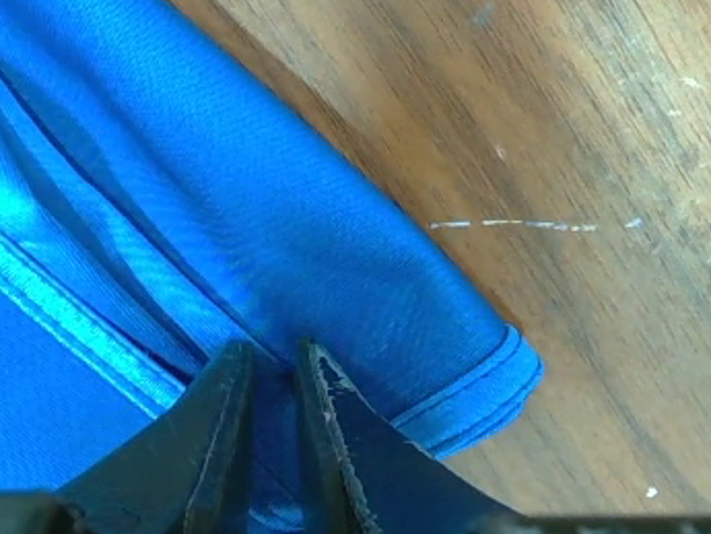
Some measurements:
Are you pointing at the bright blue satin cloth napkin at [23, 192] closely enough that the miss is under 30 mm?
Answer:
No.
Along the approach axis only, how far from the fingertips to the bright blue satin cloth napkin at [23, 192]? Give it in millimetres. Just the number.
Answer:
19
